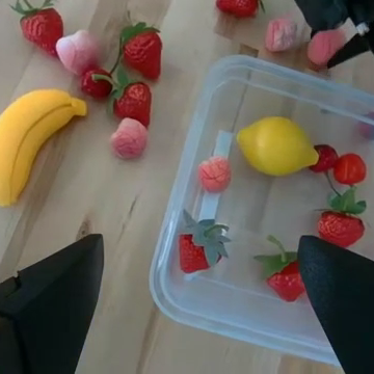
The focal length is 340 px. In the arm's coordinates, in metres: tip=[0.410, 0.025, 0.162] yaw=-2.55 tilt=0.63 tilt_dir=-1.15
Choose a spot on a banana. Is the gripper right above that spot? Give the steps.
Banana: pixel (22, 144)
Where the gripper would land: (162, 268)
Offset right in the picture ≈ -0.101 m
Offset up in the picture ≈ 0.081 m
Picture right, in the arm's axes = (cos(yaw), sin(yaw)) = (cos(-2.55), sin(-2.55)) = (-0.830, -0.558)
Picture up, in the arm's axes = (-sin(yaw), cos(yaw)) = (0.558, -0.830)
Move = offset right * picture right + offset up * picture up = -0.101 * (-0.830, -0.558) + 0.081 * (0.558, -0.830) = (0.129, -0.011) m
Goal = tip + move = (0.410, 0.025) + (0.129, -0.011) = (0.539, 0.014) m
Length of the move = sqrt(0.129^2 + (-0.011)^2) = 0.129 m
Lined up (within 0.02 m)? 0.129 >= 0.02, so no
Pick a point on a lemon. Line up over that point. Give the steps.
Lemon: pixel (278, 145)
Where the gripper would land: (162, 268)
Offset right in the picture ≈ 0.077 m
Offset up in the picture ≈ 0.083 m
Picture right, in the arm's axes = (cos(yaw), sin(yaw)) = (cos(-2.55), sin(-2.55)) = (-0.830, -0.558)
Picture up, in the arm's axes = (-sin(yaw), cos(yaw)) = (0.558, -0.830)
Move = offset right * picture right + offset up * picture up = 0.077 * (-0.830, -0.558) + 0.083 * (0.558, -0.830) = (-0.018, -0.112) m
Goal = tip + move = (0.410, 0.025) + (-0.018, -0.112) = (0.392, -0.087) m
Length of the move = sqrt((-0.018)^2 + (-0.112)^2) = 0.113 m
Lined up already (within 0.02 m)? 0.113 >= 0.02, so no
